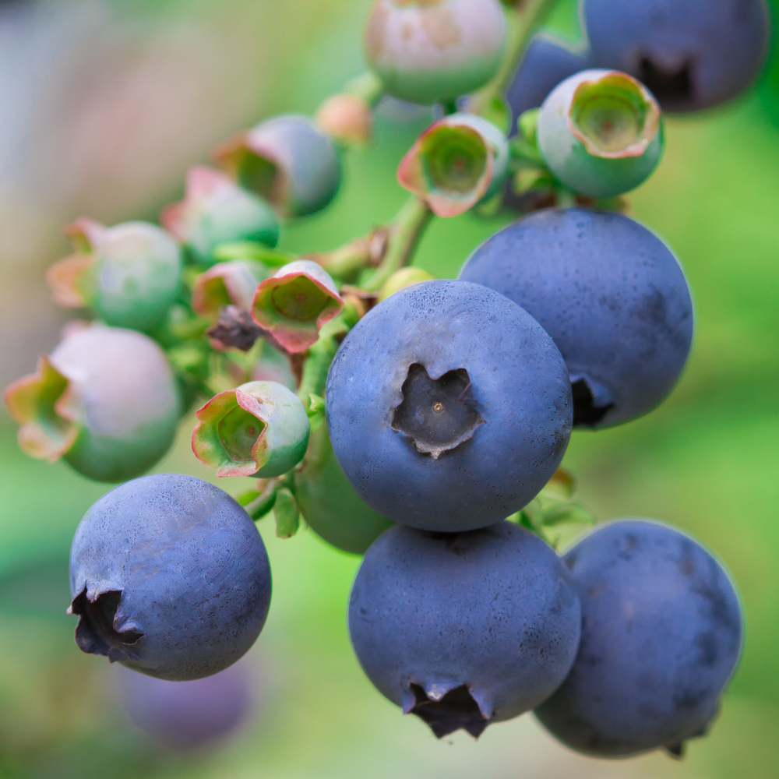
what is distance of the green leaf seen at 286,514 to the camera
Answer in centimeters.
Depth: 8.9 centimeters.

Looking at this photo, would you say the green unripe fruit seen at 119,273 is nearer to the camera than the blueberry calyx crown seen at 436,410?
no

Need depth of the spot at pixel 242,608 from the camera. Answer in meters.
That's 0.084 meters.

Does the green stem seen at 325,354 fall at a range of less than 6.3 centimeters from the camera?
no

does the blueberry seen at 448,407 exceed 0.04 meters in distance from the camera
yes

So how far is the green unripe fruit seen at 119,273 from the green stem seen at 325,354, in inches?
My estimate is 0.9 inches.

